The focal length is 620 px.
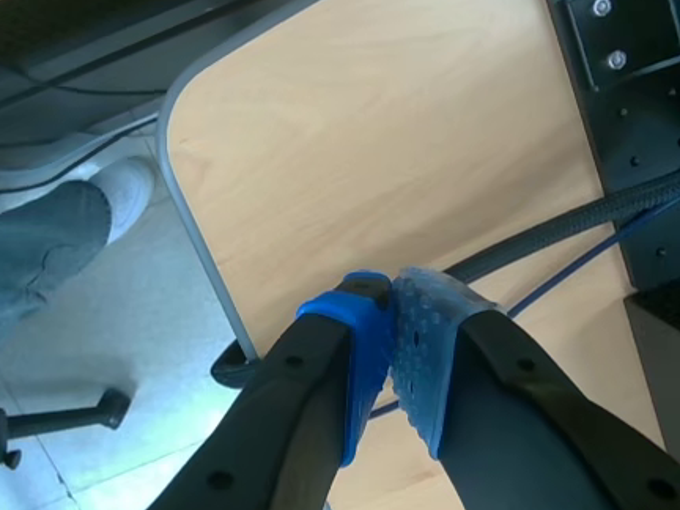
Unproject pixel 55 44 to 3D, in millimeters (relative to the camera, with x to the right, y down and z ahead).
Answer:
(-236, -175, 514)

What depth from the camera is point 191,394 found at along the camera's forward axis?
1184 millimetres

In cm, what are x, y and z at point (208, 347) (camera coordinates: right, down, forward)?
(-24.8, 17.5, 116.5)

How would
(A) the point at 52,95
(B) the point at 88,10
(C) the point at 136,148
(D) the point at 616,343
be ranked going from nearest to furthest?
(D) the point at 616,343, (B) the point at 88,10, (A) the point at 52,95, (C) the point at 136,148

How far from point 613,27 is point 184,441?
1.093m

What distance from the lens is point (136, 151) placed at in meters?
1.087

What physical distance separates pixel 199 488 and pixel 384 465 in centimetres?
36.5

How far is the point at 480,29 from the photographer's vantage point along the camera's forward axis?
1.181 feet

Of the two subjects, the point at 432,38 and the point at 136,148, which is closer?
the point at 432,38

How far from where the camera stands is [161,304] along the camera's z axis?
1142 millimetres

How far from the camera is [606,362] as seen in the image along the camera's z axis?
40.5 cm

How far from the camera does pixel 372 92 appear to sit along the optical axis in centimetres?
36.4

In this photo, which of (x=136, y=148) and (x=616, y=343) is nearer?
(x=616, y=343)

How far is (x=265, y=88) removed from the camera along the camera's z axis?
1.181ft

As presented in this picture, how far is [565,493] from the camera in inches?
2.88

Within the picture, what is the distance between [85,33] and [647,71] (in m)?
0.427

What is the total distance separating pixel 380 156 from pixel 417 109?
0.115ft

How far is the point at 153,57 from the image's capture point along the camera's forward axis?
24.59 inches

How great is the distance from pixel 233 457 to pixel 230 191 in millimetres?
311

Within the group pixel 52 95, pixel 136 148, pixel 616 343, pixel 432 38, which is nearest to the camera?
pixel 432 38

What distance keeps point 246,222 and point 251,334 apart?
72mm

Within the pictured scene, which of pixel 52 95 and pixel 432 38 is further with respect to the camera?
pixel 52 95

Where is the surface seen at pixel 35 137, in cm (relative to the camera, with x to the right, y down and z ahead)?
(-44.7, -17.2, 90.7)
